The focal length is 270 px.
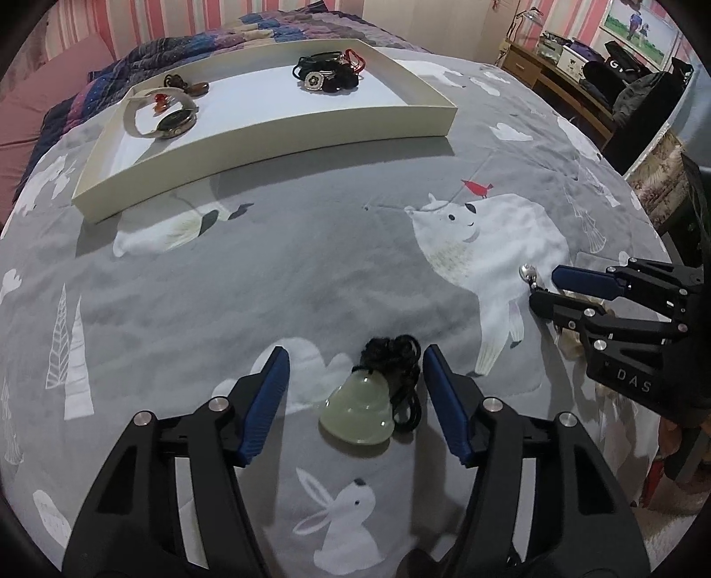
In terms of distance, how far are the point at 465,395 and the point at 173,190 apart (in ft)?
0.71

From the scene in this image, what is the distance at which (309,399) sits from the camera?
0.386ft

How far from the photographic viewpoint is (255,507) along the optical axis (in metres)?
0.09

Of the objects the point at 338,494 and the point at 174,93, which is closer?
the point at 338,494

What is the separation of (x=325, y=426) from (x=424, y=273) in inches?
3.82

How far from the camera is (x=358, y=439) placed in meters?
0.10

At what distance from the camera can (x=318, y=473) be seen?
0.336 ft

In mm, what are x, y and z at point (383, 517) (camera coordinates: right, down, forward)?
(14, 110, 94)

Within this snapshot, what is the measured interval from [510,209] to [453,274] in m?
0.10

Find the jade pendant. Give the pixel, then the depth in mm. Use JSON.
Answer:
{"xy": [357, 416], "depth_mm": 105}

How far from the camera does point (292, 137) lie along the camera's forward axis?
17.3 centimetres

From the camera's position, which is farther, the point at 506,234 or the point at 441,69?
the point at 441,69

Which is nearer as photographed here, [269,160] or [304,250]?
[304,250]

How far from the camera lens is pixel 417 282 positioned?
0.494ft

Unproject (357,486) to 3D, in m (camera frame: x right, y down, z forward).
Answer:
(0.001, 0.093, 0.101)

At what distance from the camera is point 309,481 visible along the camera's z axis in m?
0.10

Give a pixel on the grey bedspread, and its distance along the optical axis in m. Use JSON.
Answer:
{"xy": [311, 276], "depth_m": 0.145}

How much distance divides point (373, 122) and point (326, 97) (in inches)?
3.71

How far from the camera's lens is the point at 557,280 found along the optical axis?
16.3 centimetres
